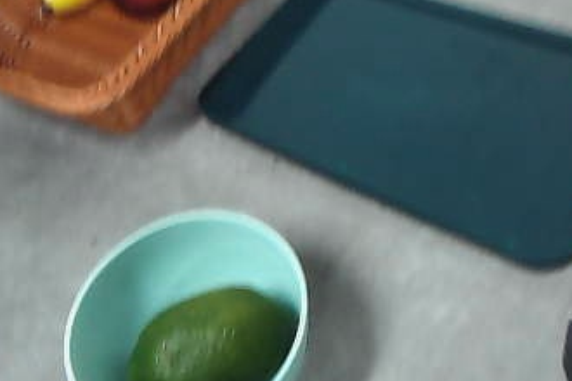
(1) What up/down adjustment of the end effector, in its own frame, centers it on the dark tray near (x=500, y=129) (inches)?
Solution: 3.1 in down
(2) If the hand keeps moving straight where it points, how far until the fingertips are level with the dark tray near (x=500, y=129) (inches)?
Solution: approximately 12.9 in
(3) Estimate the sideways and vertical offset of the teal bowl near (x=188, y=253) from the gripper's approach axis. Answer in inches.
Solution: 1.9 in to the left and 5.1 in down
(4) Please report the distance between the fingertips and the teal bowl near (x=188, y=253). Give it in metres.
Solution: approximately 0.303 m
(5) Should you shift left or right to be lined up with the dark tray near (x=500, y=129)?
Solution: right
